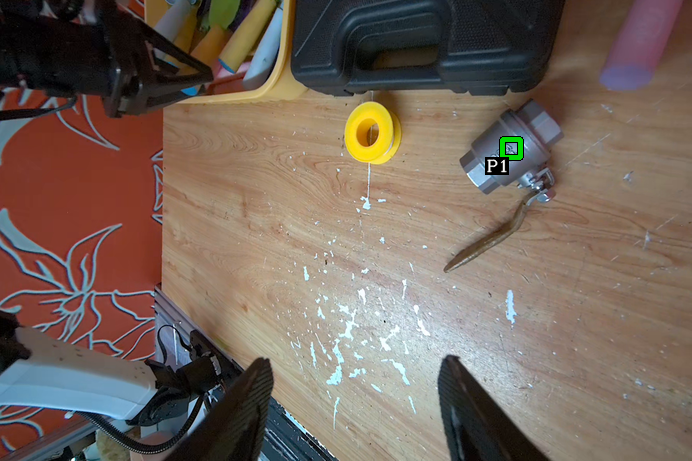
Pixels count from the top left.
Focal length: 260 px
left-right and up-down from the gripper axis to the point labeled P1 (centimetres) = right by 11.2 / up by 4.9
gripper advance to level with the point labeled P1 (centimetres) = 13.2
